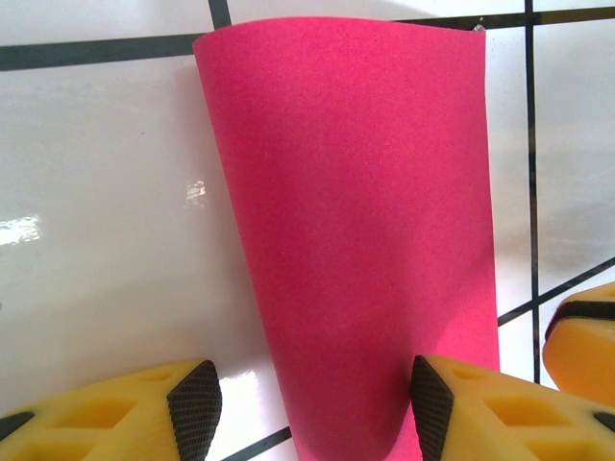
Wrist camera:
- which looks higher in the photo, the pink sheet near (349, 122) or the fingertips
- The pink sheet near (349, 122).
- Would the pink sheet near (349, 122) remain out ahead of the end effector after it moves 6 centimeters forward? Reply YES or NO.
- NO.
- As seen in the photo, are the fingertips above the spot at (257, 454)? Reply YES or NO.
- YES.
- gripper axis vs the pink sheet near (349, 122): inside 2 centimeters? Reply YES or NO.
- NO.
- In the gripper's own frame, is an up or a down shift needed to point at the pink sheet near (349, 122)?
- Up.
